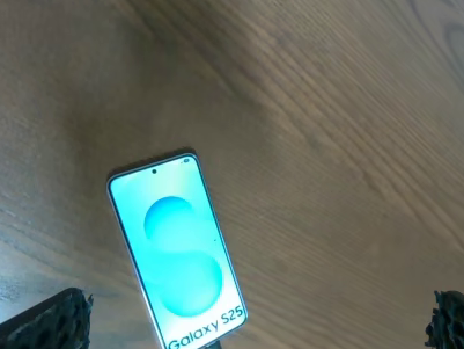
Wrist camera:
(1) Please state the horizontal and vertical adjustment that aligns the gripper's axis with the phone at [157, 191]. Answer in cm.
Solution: In the gripper frame, pointing the fingers straight at the phone at [157, 191] calls for a shift of 7.5 centimetres to the left and 5.8 centimetres down.
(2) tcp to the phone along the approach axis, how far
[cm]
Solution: 17.4 centimetres along the approach axis.
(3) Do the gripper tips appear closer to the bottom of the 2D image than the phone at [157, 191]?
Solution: Yes.
